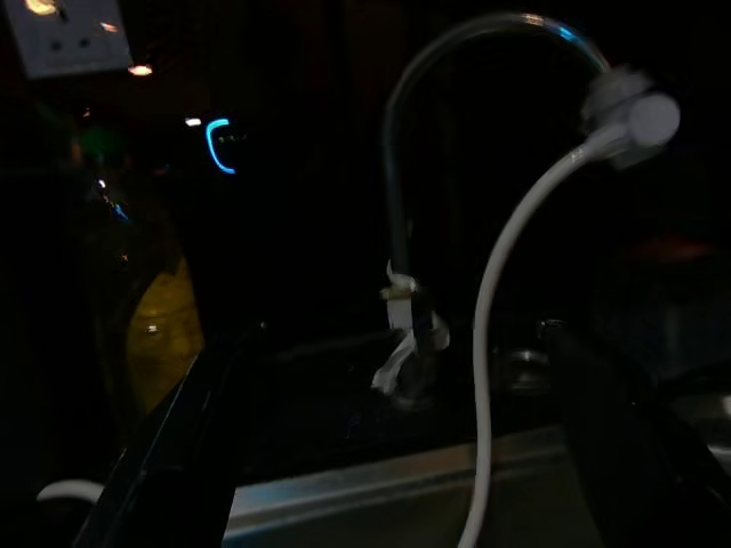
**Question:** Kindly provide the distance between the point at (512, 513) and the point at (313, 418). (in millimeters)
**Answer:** around 178mm

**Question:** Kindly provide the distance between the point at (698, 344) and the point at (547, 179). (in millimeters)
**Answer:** around 238mm

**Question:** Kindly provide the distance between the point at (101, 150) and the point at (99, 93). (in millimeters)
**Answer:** around 84mm

